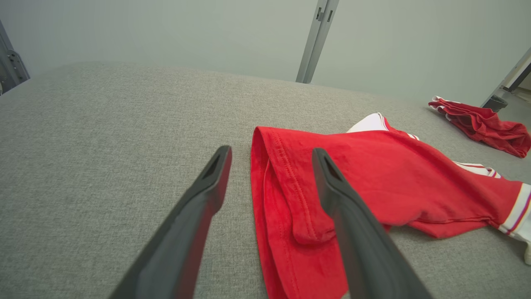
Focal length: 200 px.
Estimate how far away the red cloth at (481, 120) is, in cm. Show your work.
Actual span ≈ 6.5 cm
Endpoints: (474, 140), (486, 108)
Apparent span = √((486 - 474)² + (140 - 108)²) = 34 px
Distance from the camera = focal length · actual span / apparent span = 200 · 6.5 / 34 = 38.2 cm
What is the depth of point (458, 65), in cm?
80.1
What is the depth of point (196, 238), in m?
0.064
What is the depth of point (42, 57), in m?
0.610
